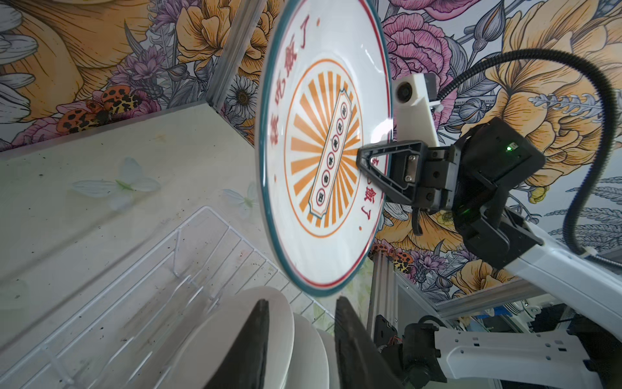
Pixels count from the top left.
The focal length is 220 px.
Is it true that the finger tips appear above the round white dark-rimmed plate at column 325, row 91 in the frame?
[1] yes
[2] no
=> 2
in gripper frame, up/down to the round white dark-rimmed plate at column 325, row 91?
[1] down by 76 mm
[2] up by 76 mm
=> 2
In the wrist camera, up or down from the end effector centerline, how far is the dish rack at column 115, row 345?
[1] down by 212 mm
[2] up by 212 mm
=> 1
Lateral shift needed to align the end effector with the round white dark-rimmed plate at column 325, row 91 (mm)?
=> Right by 17 mm.
